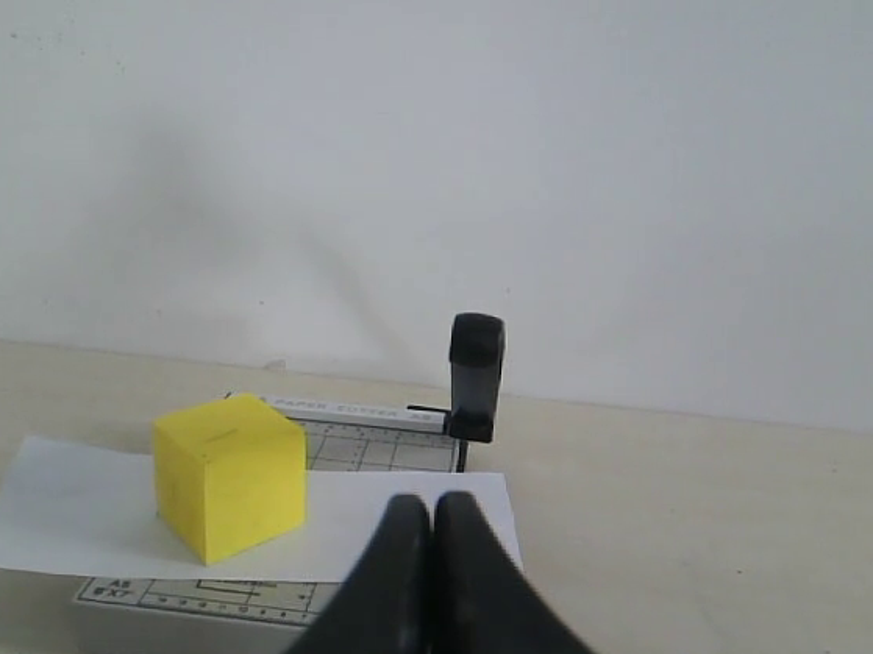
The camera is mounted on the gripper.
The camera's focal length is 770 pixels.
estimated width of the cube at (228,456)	8.8 cm
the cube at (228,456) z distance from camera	39.5 cm
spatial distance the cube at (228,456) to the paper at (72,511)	12.0 cm
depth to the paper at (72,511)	44.4 cm
